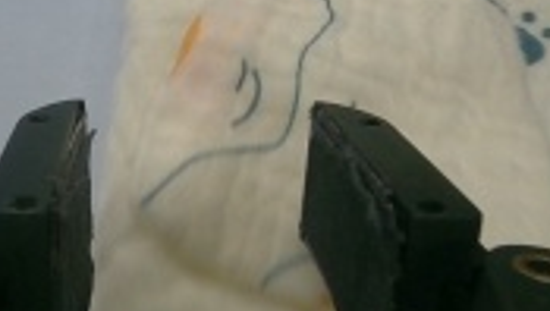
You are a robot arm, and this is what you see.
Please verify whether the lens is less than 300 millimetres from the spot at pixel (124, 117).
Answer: yes
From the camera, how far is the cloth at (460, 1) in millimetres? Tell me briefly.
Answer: 173 millimetres from the camera.
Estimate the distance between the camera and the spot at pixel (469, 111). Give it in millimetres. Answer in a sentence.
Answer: The camera is 158 millimetres from the spot at pixel (469, 111).
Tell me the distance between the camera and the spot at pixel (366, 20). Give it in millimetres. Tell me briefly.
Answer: Roughly 162 millimetres.
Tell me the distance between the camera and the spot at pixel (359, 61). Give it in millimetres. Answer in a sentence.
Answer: It's 154 millimetres away.
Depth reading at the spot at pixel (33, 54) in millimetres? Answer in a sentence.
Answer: The camera is 150 millimetres from the spot at pixel (33, 54).
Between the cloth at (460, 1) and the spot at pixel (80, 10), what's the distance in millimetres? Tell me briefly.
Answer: About 91 millimetres, straight-line.
